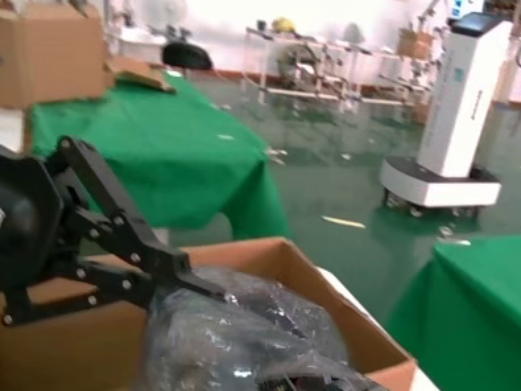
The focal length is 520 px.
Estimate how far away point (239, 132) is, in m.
1.56
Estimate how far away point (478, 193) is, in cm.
312.7
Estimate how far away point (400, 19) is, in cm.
595.3
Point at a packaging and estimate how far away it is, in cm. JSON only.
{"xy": [48, 45], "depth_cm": 139.2}
